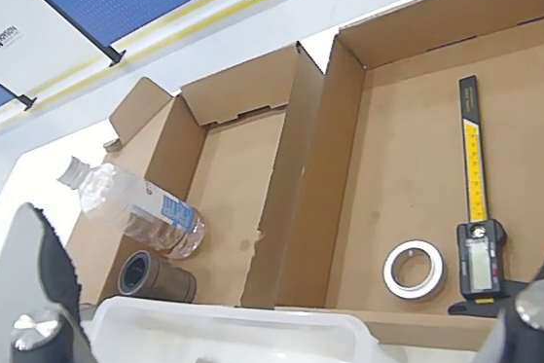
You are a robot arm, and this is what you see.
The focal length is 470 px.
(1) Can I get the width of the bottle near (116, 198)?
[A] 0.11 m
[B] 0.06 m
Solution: B
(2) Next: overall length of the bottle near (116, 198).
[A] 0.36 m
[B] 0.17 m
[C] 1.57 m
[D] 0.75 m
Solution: B
